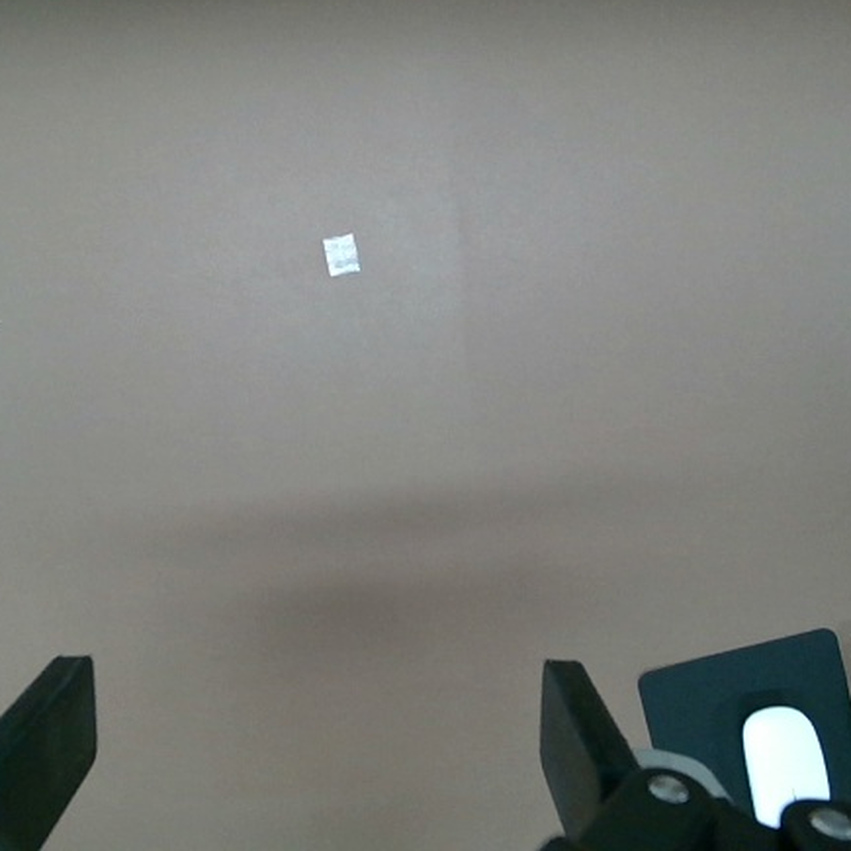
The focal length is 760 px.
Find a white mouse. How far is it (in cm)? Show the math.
Pixel: (785, 763)
Edges: (749, 770), (824, 758)
Size in the image = √((824 − 749)² + (770 − 758)²) = 76 px
Physical size ≈ 5.9 cm
Depth = focal length × physical size ÷ size in the image = 760 × 5.9 ÷ 76 = 59.0 cm
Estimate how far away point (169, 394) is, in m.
0.605
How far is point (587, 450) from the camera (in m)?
0.598
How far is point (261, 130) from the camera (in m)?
0.590
